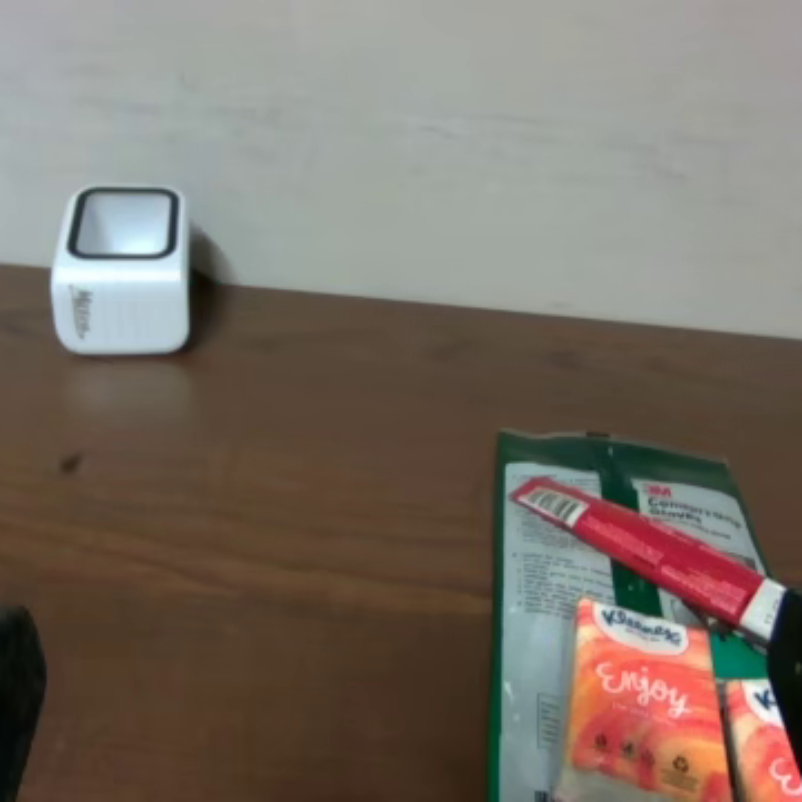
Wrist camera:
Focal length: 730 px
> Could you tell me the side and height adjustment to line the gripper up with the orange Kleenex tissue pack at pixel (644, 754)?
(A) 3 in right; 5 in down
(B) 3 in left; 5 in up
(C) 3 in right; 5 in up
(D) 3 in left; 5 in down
(A)
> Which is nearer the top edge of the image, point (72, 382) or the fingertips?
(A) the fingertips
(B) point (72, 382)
(B)
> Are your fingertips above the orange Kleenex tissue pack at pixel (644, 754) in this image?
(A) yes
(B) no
(A)
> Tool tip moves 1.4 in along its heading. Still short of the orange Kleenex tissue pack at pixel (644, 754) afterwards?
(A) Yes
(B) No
(A)
